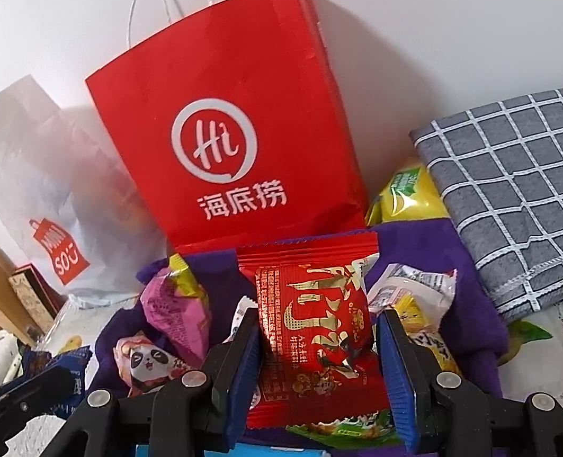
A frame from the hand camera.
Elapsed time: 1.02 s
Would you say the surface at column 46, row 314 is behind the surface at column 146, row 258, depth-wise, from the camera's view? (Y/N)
Y
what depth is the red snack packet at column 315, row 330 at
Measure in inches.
4.0 in
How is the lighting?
The scene is fairly bright, with soft shadows on the wall.
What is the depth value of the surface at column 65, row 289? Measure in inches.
15.7 in
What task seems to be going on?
The gripper seems to be picking up or placing a red snack packet at a purple container full of packets.
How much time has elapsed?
The elapsed time is 1.02 s.
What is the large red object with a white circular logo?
It is a red shopping bag with handles.
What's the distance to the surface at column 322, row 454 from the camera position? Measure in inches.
5.2 in
